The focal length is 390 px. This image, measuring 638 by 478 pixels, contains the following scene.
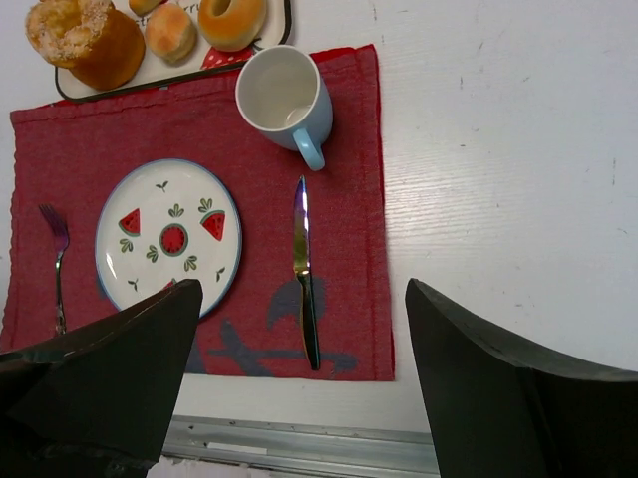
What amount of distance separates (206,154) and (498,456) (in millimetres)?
468

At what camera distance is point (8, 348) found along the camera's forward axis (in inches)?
21.38

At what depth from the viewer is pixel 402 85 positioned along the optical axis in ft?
1.43

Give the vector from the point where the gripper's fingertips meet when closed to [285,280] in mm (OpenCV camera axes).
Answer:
(-32, 24, 297)

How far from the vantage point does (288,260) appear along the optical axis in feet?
1.47

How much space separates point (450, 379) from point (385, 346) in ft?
1.01

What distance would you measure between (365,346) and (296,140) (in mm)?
221

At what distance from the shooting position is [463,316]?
10.7 cm

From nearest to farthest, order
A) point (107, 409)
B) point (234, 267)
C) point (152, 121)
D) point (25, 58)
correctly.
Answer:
point (107, 409) → point (234, 267) → point (152, 121) → point (25, 58)

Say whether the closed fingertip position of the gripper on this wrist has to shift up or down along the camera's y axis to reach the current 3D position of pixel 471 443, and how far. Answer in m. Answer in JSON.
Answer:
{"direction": "down", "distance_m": 0.031}

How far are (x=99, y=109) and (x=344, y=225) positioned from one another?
0.38m

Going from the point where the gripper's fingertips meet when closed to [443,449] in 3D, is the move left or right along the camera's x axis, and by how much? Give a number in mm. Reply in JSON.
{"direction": "right", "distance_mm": 41}

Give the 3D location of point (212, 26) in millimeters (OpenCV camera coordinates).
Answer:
(-128, -262, 463)

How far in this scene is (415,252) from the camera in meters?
0.42

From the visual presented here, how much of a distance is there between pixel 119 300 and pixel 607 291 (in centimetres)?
54.5

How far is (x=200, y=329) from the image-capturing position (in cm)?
46.8

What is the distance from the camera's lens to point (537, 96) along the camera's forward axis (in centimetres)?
39.8

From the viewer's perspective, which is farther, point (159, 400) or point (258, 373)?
point (258, 373)

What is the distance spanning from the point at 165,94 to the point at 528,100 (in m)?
0.43

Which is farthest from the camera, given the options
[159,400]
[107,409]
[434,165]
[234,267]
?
[234,267]

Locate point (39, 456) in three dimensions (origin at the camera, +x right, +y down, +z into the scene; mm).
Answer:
(-47, 36, 65)

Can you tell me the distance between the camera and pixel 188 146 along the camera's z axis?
1.611 ft

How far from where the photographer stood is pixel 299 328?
43.8 centimetres

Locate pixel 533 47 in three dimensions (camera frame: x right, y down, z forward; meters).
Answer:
(0.224, -0.207, 0.403)

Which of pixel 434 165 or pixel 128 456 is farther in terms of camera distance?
pixel 434 165

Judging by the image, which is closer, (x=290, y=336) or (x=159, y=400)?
(x=159, y=400)

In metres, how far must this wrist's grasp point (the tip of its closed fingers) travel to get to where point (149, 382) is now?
0.06
